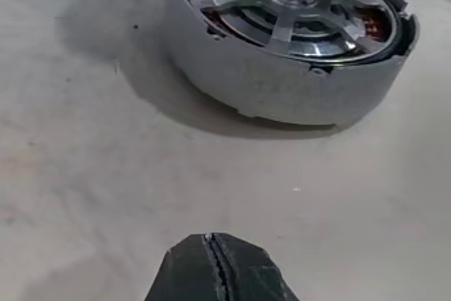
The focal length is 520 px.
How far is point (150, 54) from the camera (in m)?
0.17
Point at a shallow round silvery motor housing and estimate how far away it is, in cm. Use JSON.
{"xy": [285, 36], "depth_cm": 14.8}
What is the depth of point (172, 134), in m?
0.15
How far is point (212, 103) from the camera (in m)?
0.16
